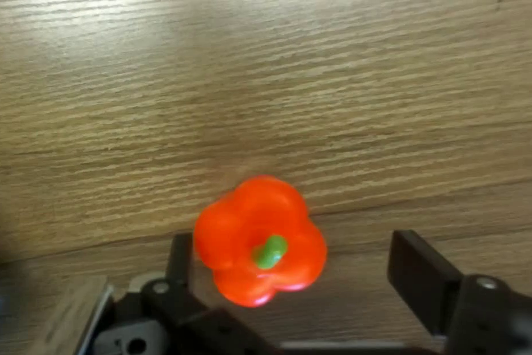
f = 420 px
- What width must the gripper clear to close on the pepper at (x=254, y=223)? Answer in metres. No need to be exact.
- About 0.05 m
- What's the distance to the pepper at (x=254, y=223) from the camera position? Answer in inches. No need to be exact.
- About 7 in
